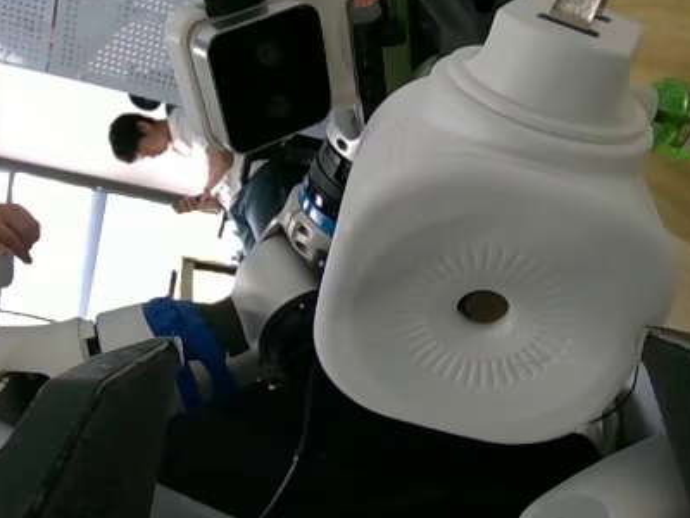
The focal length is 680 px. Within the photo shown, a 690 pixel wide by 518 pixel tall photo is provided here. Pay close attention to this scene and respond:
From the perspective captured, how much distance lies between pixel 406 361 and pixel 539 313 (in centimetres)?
2.5

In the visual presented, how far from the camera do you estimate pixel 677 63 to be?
17.02 inches

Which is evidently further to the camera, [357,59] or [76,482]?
[357,59]

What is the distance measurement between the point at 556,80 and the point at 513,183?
18 millimetres

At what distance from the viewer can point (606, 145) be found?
10.0 cm

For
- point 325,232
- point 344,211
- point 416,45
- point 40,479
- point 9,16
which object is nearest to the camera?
point 40,479

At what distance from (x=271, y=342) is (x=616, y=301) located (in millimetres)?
284

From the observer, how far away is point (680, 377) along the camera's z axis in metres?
0.090

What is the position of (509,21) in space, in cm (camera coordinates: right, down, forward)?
(2.5, -3.6, 10.3)

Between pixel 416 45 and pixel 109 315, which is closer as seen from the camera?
pixel 416 45

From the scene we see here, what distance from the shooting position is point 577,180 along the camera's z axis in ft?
0.316

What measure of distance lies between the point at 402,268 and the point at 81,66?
144.7 cm

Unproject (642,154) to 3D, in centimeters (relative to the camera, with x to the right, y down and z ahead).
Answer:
(4.6, -1.6, 10.3)

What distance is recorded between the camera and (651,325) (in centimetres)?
10.6

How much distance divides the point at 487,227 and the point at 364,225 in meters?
0.018

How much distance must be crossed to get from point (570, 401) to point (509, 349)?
15 millimetres

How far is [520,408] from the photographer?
0.122 metres

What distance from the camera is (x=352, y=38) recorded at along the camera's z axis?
0.222 meters

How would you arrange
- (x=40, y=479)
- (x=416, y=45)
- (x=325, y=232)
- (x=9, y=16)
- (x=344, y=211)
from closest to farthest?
(x=40, y=479) → (x=344, y=211) → (x=416, y=45) → (x=325, y=232) → (x=9, y=16)

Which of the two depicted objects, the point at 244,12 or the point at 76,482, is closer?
the point at 76,482

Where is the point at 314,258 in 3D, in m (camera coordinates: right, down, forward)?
(-0.016, 0.000, 0.374)

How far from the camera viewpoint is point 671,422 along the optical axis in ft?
0.301

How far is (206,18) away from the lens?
217mm
